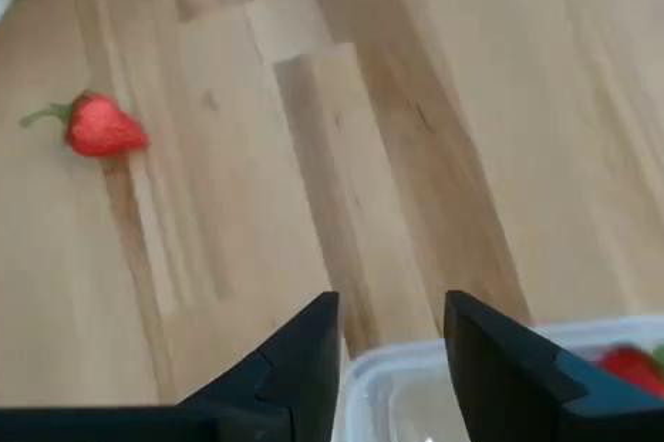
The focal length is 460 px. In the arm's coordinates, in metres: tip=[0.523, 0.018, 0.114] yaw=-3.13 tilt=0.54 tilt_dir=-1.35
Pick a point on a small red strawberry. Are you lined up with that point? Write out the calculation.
Small red strawberry: pixel (104, 132)
Spot straight below the gripper: (403, 312)
Gap right in the image ≈ -0.141 m
Gap up in the image ≈ 0.085 m
Image right, in the arm's axes = (cos(yaw), sin(yaw)) = (cos(-3.13), sin(-3.13)) = (-1.000, -0.012)
Image up, in the arm's axes = (-sin(yaw), cos(yaw)) = (0.012, -1.000)
Move = gap right × image right + gap up × image up = -0.141 × (-1.000, -0.012) + 0.085 × (0.012, -1.000) = (0.142, -0.083) m
New position = tip + move = (0.523, 0.018) + (0.142, -0.083) = (0.665, -0.065) m
Distance to move = √(0.142² + (-0.083)²) = 0.164 m
Lined up (within 0.02 m)? 0.164 ≥ 0.02, so no
